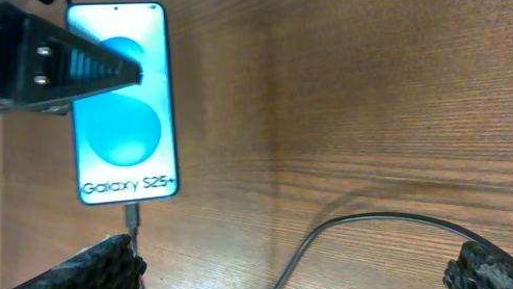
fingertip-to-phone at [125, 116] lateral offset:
Left by 13.7 cm
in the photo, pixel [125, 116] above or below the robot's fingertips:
Above
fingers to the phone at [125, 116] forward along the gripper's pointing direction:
17.1 cm
